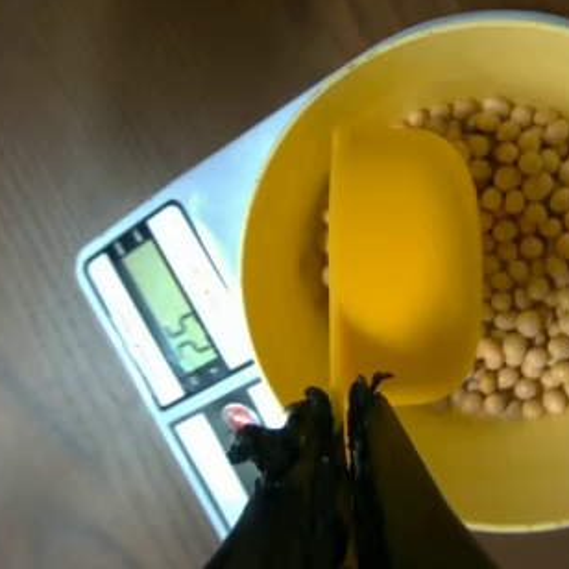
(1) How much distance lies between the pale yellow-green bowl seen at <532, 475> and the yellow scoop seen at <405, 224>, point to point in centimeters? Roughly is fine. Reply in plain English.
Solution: Around 8 cm.
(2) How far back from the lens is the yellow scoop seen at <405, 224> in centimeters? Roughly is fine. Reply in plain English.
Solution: That's 11 cm.
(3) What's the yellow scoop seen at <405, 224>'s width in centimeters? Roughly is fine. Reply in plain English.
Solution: My estimate is 3 cm.
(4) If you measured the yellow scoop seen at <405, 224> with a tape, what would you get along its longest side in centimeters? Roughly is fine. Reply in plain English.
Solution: Around 5 cm long.
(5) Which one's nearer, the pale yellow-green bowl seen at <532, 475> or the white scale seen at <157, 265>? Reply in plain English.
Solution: The pale yellow-green bowl is in front.
